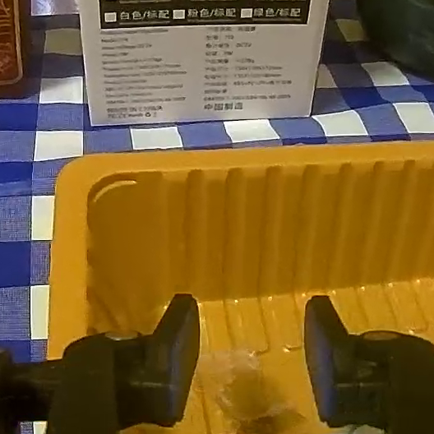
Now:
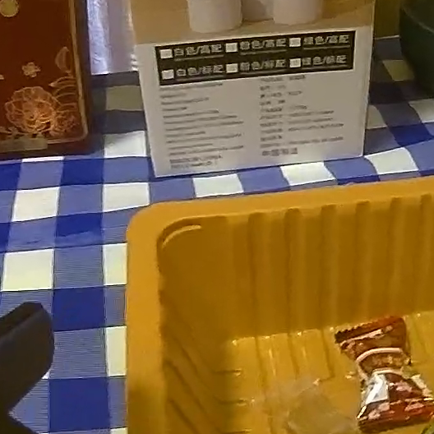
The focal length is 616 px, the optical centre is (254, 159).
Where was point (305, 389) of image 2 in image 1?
[240, 362]
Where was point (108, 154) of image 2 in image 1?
[42, 99]
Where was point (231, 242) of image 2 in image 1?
[167, 200]
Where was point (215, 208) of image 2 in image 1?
[152, 162]
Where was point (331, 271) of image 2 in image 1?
[273, 237]
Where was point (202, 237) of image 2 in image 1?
[137, 193]
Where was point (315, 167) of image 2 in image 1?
[259, 124]
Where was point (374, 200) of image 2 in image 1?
[323, 164]
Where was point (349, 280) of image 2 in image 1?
[291, 248]
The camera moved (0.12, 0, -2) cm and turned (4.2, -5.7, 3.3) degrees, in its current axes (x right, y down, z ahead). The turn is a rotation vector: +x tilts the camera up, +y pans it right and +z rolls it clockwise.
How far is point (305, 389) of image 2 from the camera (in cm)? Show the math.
In image 1: (240, 362)
Lens distortion: too large to triangulate
Depth ≈ 25.6 cm
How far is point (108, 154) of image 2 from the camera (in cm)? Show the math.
In image 1: (42, 99)
Lens distortion: too large to triangulate
Depth ≈ 39.4 cm
